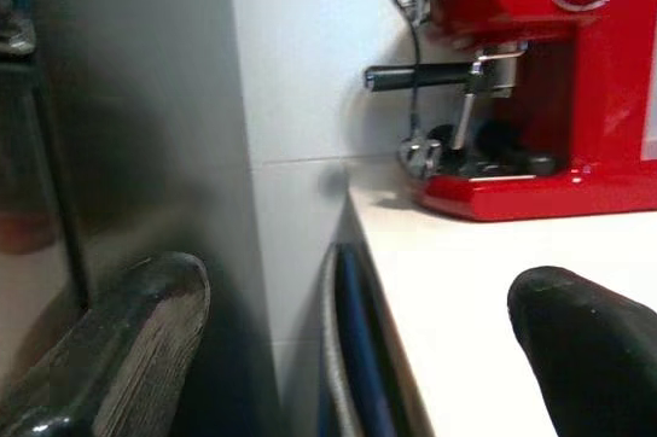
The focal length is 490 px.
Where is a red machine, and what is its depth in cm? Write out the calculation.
Position in the image: (552, 15)
Edge pixels: (370, 87), (651, 72)
Size in the image = √((651 − 370)² + (87 − 72)²) = 281 px
True size ≈ 26.3 cm
Distance from the camera = focal length × true size / size in the image = 490 × 26.3 / 281 = 45.9 cm
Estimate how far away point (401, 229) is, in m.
0.443
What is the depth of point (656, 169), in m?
0.469
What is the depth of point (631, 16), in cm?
43.3
